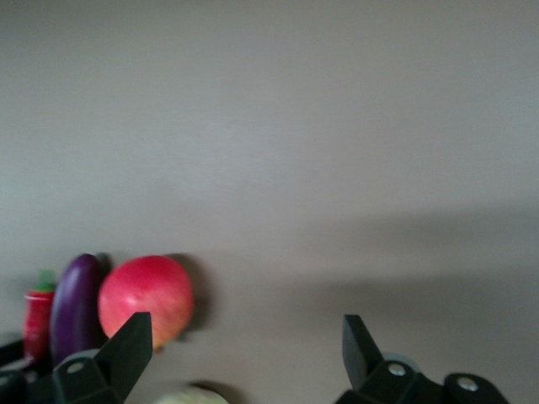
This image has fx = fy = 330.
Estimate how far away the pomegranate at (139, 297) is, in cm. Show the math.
True span ≈ 7.8 cm
Opposite edges: (101, 286), (192, 312)
Span in pixels = √((192 − 101)² + (312 − 286)²) = 95 px
Distance = focal length × true span ÷ span in pixels = 330 × 7.8 ÷ 95 = 27.1 cm
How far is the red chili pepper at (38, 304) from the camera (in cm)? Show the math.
True span ≈ 9.0 cm
Opposite edges: (34, 361), (41, 270)
Span in pixels = √((41 − 34)² + (361 − 270)²) = 91 px
Distance = focal length × true span ÷ span in pixels = 330 × 9.0 ÷ 91 = 32.6 cm
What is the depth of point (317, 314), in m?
0.289
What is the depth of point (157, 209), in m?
0.316
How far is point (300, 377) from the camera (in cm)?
29.5
